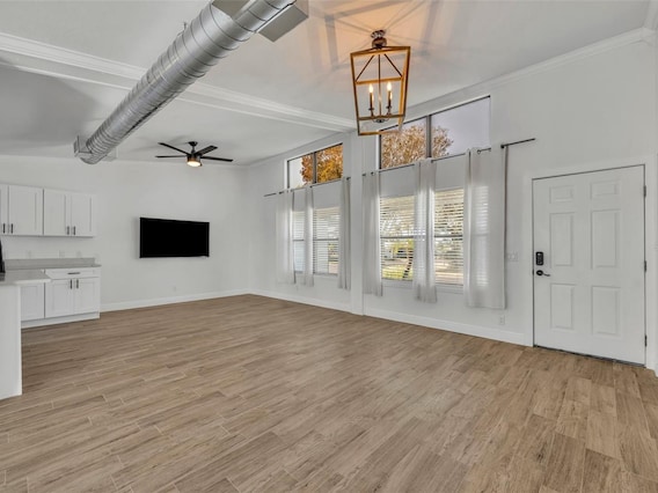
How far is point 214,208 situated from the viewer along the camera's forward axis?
823 cm

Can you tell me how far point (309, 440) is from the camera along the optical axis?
216 centimetres

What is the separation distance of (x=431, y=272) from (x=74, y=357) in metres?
4.66

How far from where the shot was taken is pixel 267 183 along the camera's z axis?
8.17 metres

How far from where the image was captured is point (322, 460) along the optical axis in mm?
1959

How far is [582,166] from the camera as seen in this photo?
3.71 meters

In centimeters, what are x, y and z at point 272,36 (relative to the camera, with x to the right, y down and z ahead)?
(-44, -163, 256)

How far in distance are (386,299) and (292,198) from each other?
10.4ft

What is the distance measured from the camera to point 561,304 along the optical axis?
12.7 feet

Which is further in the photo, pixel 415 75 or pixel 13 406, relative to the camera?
pixel 415 75

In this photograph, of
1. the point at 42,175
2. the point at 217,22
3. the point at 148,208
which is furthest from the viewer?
the point at 148,208

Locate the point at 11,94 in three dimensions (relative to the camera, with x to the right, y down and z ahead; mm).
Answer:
(-3730, -1787, 3833)

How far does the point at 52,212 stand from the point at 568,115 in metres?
7.85

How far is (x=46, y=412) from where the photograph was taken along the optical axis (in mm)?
2524

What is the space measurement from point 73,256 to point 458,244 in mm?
6782

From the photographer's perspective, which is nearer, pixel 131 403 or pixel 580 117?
pixel 131 403

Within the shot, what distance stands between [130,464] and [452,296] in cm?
413

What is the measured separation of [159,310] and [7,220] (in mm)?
2797

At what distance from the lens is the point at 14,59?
3121mm

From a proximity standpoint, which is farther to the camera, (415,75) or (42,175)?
(42,175)

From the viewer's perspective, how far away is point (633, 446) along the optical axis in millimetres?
2096

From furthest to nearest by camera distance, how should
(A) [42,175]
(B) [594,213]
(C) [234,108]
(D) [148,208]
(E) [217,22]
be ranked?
(D) [148,208]
(A) [42,175]
(C) [234,108]
(B) [594,213]
(E) [217,22]

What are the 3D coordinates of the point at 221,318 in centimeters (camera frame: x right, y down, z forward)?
(-187, 126, 575)
